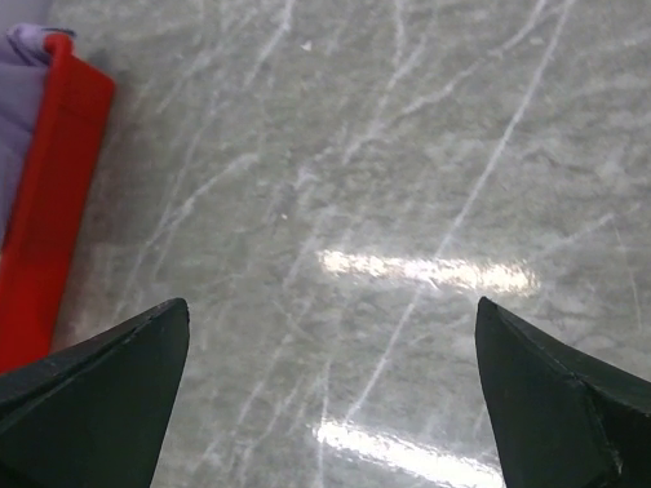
**For this image, determine the depth of the spot at (521, 48).**
Looks like 347 millimeters.

**What's the distance from my viewpoint to the spot at (305, 112)?**
It's roughly 443 millimeters from the lens.

**how far away is the spot at (60, 226) from the spot at (305, 112)**
314 millimeters or so.

**Give me the range from the camera to the spot at (597, 67).**
Estimated at 316 millimeters.

